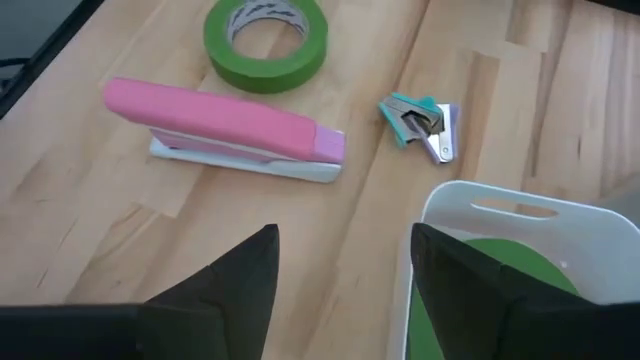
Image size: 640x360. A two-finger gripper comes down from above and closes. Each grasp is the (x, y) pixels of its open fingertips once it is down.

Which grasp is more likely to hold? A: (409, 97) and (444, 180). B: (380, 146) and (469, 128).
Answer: B

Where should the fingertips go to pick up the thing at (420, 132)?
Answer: [[401, 167], [434, 94]]

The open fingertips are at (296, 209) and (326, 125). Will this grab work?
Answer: No

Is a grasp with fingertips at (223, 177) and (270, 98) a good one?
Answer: Yes

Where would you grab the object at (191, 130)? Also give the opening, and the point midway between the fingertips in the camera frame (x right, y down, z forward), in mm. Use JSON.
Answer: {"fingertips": [[192, 171], [267, 98]], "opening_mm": 84, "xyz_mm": [-68, -38, 255]}

